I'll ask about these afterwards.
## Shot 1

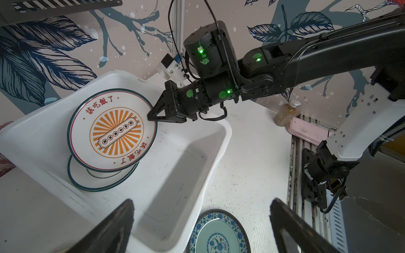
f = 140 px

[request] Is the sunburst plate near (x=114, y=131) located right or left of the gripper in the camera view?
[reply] Left
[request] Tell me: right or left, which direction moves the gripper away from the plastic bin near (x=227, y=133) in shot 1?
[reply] Left
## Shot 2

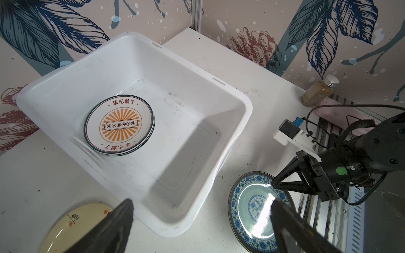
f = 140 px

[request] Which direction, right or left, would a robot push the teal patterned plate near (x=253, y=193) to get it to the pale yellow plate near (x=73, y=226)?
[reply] Left
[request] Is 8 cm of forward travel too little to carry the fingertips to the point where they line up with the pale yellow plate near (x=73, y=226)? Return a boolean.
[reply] True
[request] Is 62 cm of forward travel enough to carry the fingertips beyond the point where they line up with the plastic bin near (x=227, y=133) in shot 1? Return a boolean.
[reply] True
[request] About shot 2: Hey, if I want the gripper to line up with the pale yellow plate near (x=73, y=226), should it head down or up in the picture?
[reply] Down
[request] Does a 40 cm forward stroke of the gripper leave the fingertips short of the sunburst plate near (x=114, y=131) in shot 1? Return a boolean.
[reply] False
